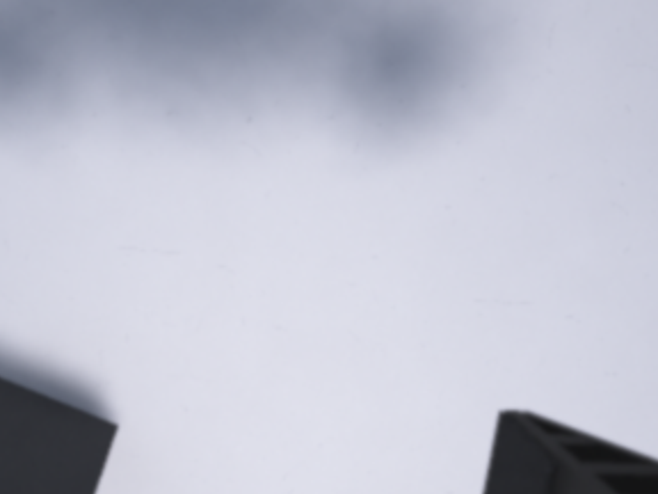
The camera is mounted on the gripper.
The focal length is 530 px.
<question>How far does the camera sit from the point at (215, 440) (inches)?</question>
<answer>It's roughly 9.3 inches from the lens.</answer>
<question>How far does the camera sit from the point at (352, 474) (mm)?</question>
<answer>Maybe 254 millimetres.</answer>
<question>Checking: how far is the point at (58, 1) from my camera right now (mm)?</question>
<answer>Roughly 185 millimetres from the viewpoint.</answer>
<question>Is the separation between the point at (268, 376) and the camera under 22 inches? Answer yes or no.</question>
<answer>yes</answer>
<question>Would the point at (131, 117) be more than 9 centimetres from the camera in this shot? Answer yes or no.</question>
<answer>yes</answer>
